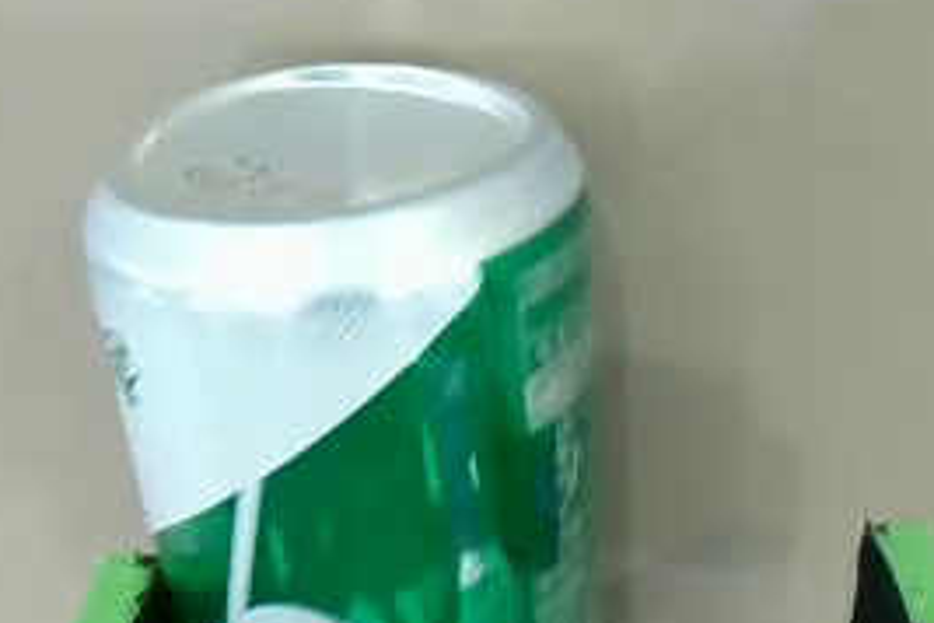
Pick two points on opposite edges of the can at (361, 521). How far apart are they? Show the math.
True size ≈ 4.9 cm
Endpoints: (154, 531), (595, 510)
Size in the image = √((595 − 154)² + (531 − 510)²) = 441 px
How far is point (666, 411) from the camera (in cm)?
16.4
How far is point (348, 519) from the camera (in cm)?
12.3
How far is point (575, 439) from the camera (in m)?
0.130
